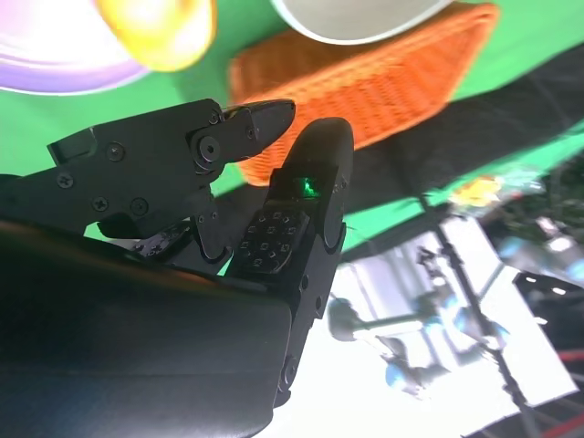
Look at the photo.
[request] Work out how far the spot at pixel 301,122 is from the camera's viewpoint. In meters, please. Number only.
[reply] 0.47
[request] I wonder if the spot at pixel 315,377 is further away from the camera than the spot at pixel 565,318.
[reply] No.
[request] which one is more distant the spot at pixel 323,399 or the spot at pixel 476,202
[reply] spot at pixel 323,399
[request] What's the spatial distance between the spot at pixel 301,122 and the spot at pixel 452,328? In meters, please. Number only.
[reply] 1.46
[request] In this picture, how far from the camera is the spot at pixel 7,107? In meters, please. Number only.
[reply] 0.31
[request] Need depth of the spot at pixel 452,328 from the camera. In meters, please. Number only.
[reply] 1.59
